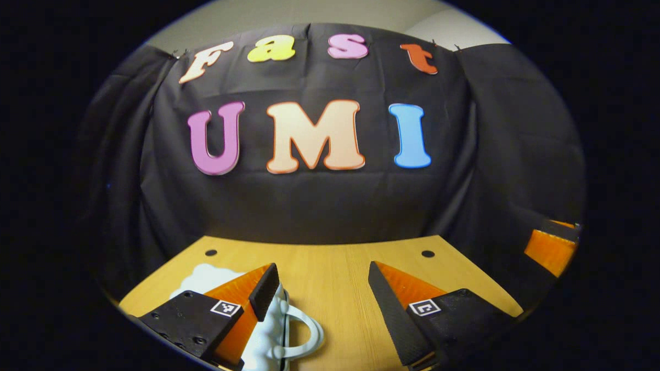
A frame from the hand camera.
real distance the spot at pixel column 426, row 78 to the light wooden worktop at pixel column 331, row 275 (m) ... 1.02
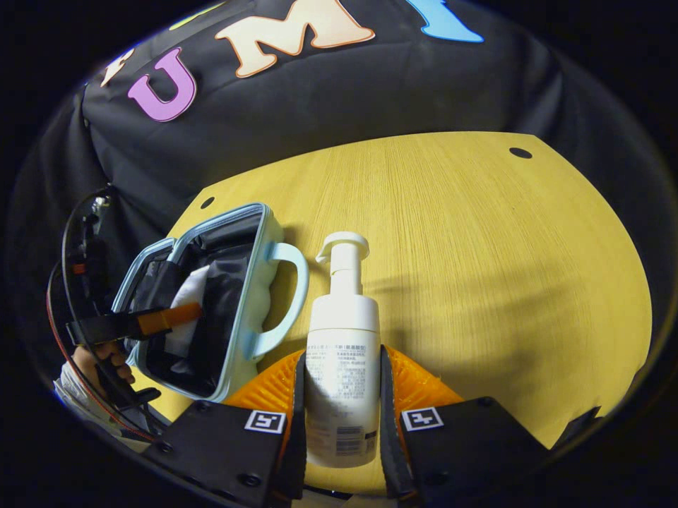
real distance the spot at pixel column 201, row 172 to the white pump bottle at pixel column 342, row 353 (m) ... 0.86
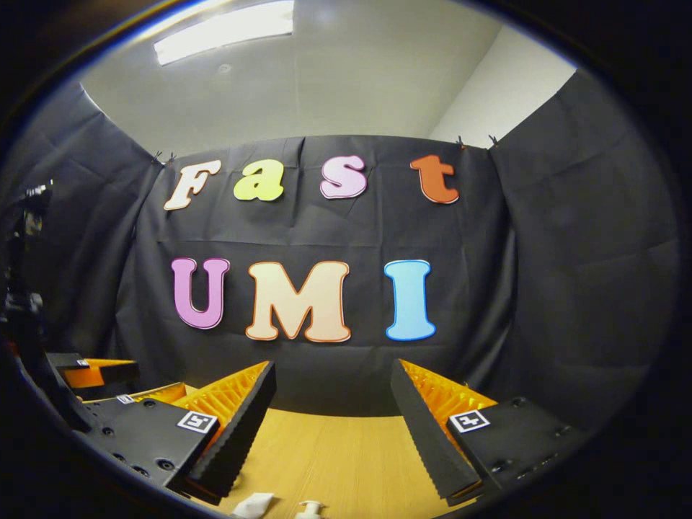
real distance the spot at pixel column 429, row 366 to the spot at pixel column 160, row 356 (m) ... 1.18
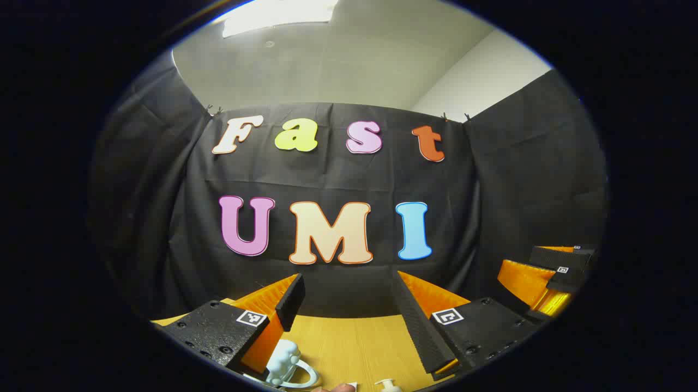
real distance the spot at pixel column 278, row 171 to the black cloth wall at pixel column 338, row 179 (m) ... 0.28
